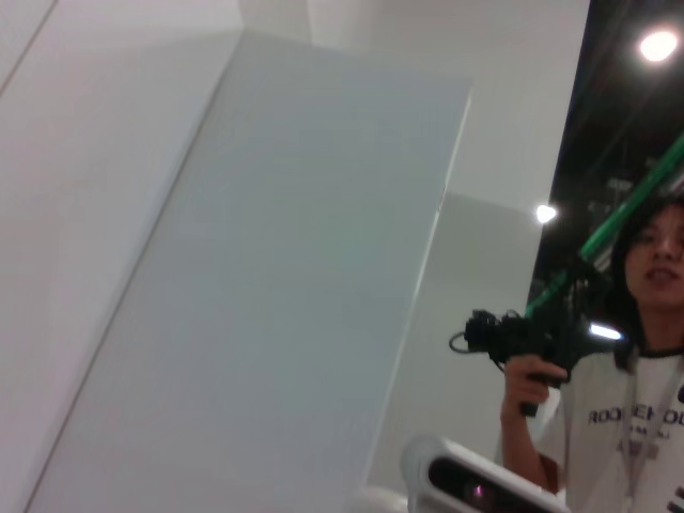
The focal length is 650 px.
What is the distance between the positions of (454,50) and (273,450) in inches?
69.80

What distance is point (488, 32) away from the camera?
2.280m

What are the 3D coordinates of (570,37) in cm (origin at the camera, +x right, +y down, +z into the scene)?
(81.5, -76.9, 227.6)

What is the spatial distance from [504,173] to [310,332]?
1.344 meters

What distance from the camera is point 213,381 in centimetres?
86.9

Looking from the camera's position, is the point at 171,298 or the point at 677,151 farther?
the point at 677,151

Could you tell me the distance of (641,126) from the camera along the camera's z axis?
3.878 metres

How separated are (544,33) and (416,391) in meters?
1.350

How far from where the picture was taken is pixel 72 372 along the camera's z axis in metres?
0.839

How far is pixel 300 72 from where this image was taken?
105.8cm

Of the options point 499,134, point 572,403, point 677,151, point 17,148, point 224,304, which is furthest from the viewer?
point 677,151

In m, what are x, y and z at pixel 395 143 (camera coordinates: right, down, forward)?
(0.094, -0.179, 1.001)

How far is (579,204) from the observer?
4.425m

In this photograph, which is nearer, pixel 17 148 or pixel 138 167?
pixel 17 148

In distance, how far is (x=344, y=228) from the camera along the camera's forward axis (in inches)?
37.28

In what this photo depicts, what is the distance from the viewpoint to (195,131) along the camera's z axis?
1.013 metres

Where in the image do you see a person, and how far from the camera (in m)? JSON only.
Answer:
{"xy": [631, 374], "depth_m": 1.070}

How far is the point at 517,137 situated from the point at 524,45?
1.253ft
